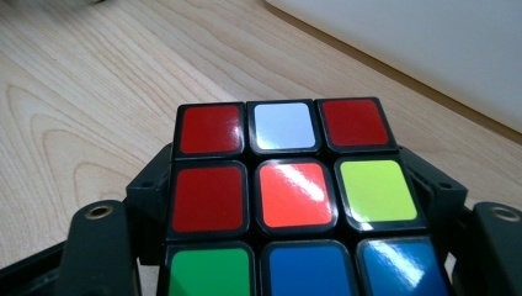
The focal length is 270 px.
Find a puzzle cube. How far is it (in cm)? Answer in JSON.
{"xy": [296, 199], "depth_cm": 5.9}
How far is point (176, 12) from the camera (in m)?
0.196
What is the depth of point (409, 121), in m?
0.145
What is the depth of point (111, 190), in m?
0.120
